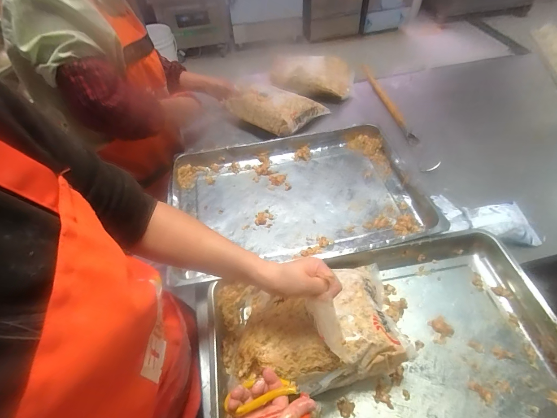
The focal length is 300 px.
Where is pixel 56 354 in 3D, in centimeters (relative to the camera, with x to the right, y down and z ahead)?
(-14.7, 9.6, 20.0)

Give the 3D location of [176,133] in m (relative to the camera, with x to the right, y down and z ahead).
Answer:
(-0.316, -0.233, 0.937)

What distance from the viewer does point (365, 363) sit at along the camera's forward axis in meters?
0.45

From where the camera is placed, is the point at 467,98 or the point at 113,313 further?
the point at 467,98

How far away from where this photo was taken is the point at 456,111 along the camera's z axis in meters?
1.19

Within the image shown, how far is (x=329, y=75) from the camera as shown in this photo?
3.469ft

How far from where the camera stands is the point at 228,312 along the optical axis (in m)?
0.58

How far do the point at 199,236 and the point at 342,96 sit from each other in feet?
2.64

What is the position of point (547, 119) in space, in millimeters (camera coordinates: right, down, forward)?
(866, -288, 969)

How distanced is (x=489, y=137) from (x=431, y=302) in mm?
761

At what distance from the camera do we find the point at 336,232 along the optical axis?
691mm

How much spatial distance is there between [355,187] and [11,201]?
2.281ft

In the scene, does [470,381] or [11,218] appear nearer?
[11,218]

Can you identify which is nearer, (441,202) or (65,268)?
(65,268)

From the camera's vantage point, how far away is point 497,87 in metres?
1.16

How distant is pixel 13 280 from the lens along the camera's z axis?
20.0 centimetres

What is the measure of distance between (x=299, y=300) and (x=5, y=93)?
17.44 inches

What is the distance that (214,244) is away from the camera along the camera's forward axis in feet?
1.40

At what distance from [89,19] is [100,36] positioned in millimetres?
31

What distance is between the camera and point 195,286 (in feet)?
1.96

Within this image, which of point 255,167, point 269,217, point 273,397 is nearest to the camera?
point 273,397

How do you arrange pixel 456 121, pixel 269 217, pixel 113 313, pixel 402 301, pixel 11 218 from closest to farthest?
1. pixel 11 218
2. pixel 113 313
3. pixel 402 301
4. pixel 269 217
5. pixel 456 121

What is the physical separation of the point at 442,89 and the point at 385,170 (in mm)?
770
